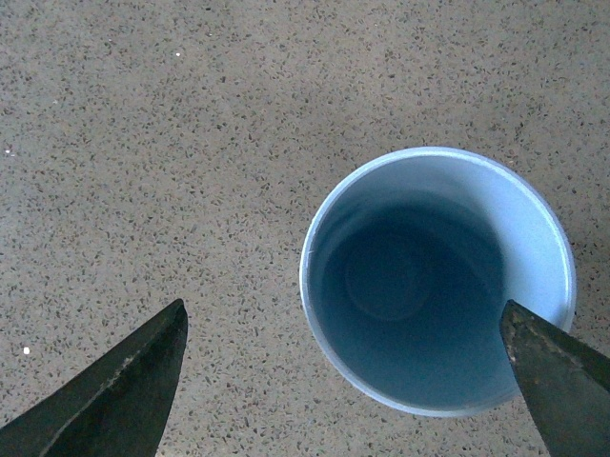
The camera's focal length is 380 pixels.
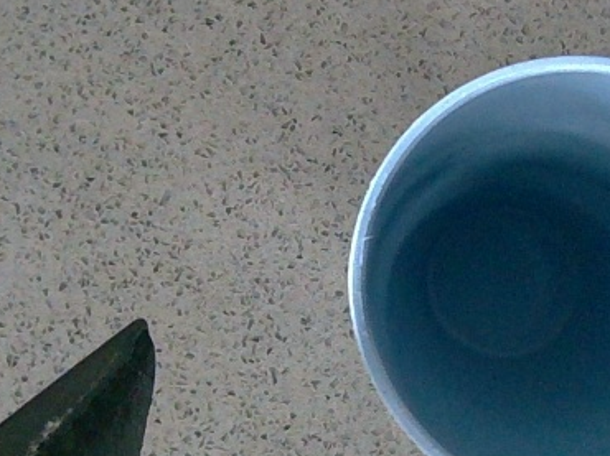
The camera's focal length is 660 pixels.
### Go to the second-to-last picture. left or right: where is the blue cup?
right

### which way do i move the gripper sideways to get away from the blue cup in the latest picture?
left

